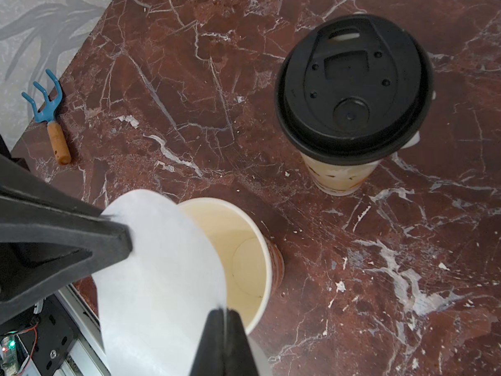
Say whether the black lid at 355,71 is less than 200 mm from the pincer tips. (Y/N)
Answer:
Y.
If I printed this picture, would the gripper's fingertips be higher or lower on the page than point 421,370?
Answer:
Higher.
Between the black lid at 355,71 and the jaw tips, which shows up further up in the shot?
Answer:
The black lid at 355,71.
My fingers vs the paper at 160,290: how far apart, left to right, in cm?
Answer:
Left by 2.8 cm.
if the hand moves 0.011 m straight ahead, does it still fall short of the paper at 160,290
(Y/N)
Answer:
Y.
